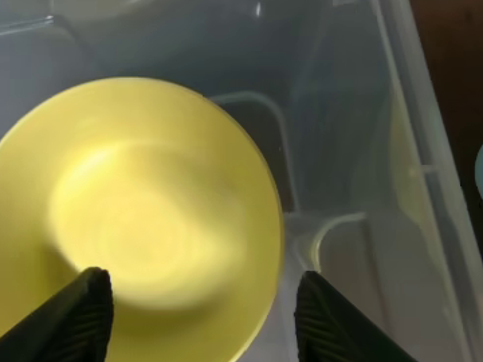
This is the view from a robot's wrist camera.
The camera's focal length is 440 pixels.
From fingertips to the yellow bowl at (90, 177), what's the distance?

9.8 centimeters

